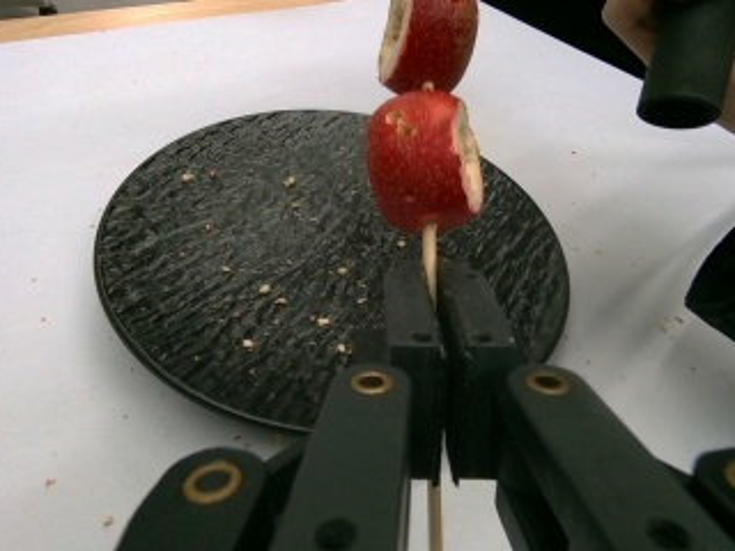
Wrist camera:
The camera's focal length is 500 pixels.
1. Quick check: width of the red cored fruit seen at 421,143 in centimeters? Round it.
2 centimeters
